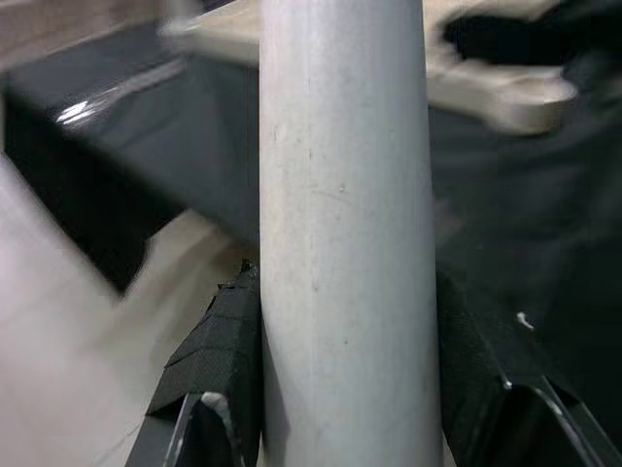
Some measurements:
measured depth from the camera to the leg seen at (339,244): 73 mm
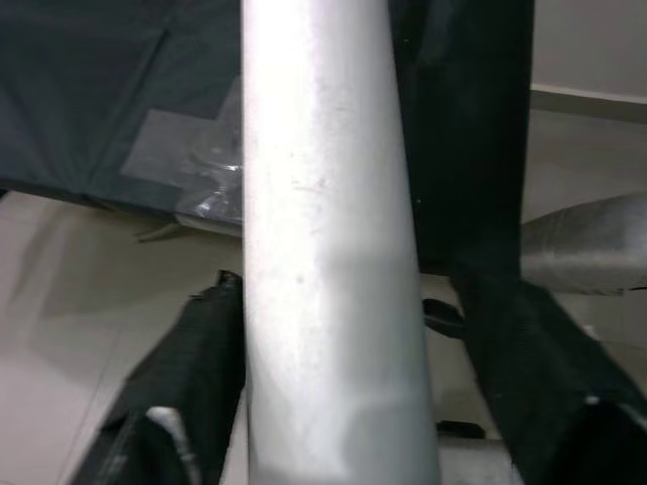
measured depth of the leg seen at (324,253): 82 mm
